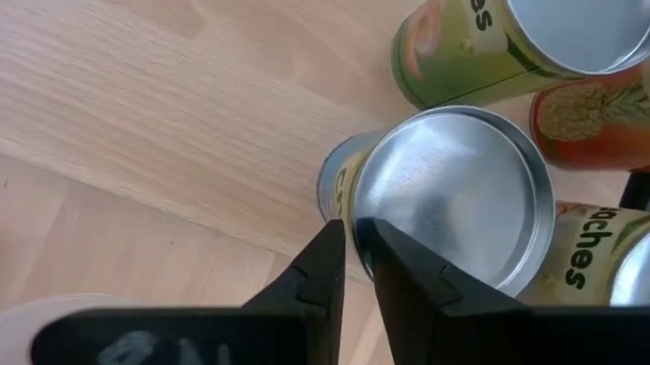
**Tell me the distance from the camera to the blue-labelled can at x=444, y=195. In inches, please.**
about 4.4 inches

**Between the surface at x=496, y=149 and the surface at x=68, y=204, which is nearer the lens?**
the surface at x=496, y=149

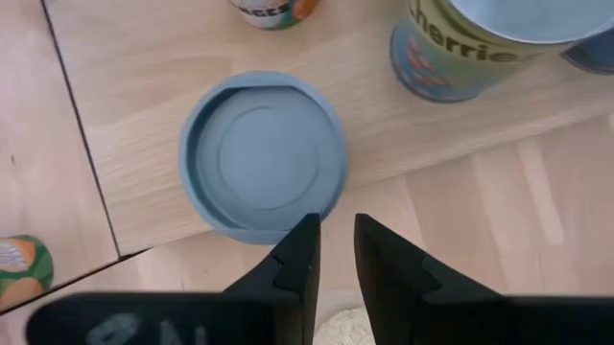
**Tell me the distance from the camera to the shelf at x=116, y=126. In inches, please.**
about 8.6 inches

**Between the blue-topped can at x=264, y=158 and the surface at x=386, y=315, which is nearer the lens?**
the surface at x=386, y=315

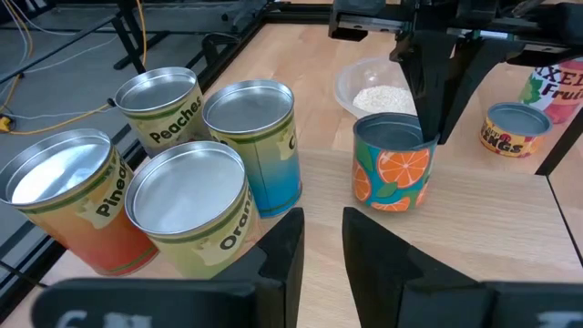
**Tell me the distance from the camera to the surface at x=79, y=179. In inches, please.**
about 7.1 inches

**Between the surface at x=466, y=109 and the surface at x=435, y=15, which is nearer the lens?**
the surface at x=435, y=15

